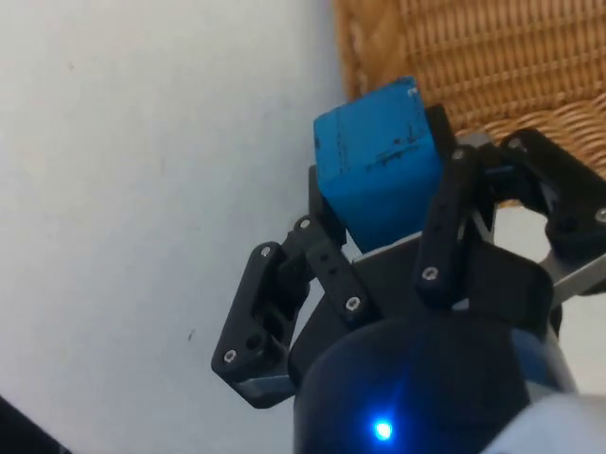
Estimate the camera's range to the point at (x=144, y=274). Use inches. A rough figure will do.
Approximately 18 inches

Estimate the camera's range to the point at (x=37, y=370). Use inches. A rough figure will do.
Approximately 22 inches

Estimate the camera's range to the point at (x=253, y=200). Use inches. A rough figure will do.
Approximately 16 inches

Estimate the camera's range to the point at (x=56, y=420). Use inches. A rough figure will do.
Approximately 24 inches

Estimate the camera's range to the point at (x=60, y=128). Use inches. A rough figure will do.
Approximately 15 inches

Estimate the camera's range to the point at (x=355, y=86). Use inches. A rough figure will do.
Approximately 12 inches

